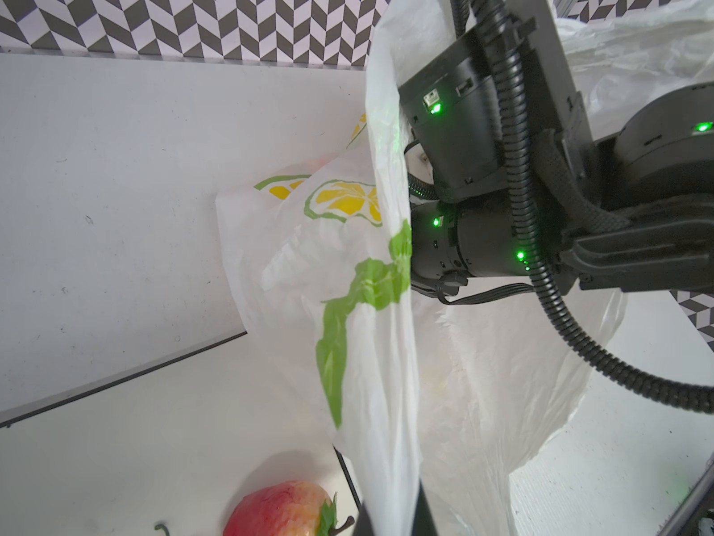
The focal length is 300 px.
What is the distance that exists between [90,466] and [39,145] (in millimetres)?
284

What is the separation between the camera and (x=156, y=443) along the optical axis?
23.0 cm

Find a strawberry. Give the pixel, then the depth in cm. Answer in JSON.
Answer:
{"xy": [283, 508], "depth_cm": 18.3}

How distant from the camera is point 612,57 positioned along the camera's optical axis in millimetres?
161

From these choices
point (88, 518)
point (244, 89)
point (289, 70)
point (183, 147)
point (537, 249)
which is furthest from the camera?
point (289, 70)

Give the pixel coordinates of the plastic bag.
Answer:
(366,325)

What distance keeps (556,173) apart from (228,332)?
270 millimetres

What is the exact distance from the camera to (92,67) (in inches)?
15.22

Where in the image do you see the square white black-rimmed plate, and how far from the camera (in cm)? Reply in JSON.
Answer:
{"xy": [111, 441], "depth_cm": 22.6}

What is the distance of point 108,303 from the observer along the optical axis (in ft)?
0.89

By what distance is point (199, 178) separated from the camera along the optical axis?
0.35 metres

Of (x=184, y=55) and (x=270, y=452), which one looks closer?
(x=270, y=452)

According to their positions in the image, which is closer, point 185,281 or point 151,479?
point 151,479

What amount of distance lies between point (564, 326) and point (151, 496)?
0.936ft

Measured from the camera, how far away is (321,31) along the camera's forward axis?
1.591 ft

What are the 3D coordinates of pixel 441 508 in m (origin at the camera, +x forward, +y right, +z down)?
(0.239, 0.072, 0.195)

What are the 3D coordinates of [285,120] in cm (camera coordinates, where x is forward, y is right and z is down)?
(42.5, -9.1, -18.1)

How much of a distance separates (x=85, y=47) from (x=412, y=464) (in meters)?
0.56

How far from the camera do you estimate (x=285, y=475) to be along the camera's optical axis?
235 mm

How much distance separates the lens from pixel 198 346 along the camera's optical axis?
26.9cm
